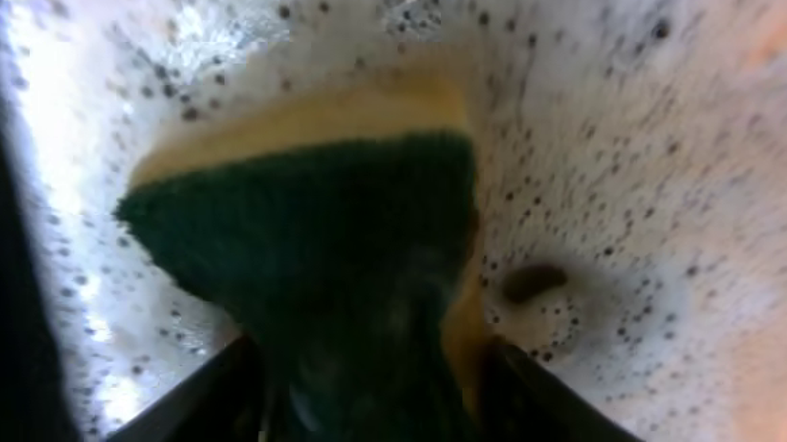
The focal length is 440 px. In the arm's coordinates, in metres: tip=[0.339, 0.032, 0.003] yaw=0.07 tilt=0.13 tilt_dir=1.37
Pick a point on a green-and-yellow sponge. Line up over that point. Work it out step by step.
Green-and-yellow sponge: at (336, 226)
Going straight down, the gripper lands at: (370, 357)
Offset right in the picture ≈ -0.006 m
Offset up in the picture ≈ 0.039 m
Picture right, in the arm's axes = (cos(yaw), sin(yaw)) = (cos(0.07), sin(0.07)) = (0.998, 0.070)
Picture up, in the arm's axes = (-sin(yaw), cos(yaw)) = (-0.070, 0.998)
Move = offset right * picture right + offset up * picture up = -0.006 * (0.998, 0.070) + 0.039 * (-0.070, 0.998) = (-0.009, 0.039) m
Target = tip + move = (0.339, 0.032) + (-0.009, 0.039) = (0.330, 0.071) m
Distance to move = sqrt((-0.009)^2 + 0.039^2) = 0.040 m
Lined up to begin with (within 0.02 m)? 0.040 >= 0.02, so no
